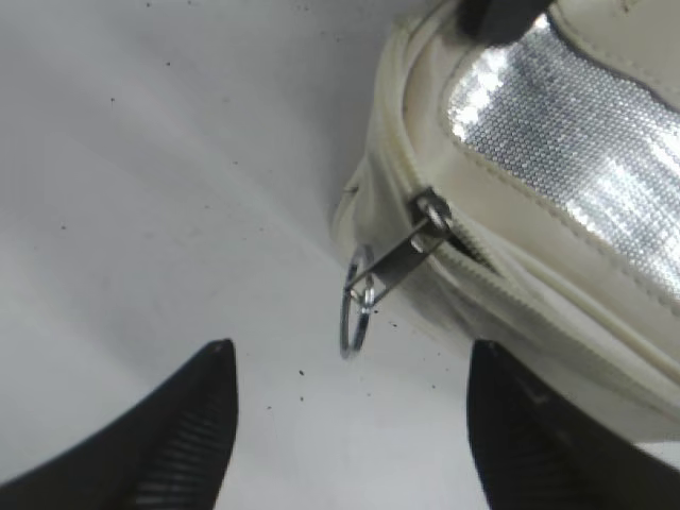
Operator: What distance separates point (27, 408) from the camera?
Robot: The camera is 0.22 meters from point (27, 408).
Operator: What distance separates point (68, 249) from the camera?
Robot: The camera is 0.23 meters from point (68, 249).
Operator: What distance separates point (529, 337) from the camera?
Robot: The camera is 0.12 meters from point (529, 337).
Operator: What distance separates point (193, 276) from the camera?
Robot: The camera is 0.24 meters from point (193, 276).
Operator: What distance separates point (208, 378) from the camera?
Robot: The camera is 0.10 meters from point (208, 378).
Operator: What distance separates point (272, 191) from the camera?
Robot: The camera is 0.25 meters from point (272, 191).
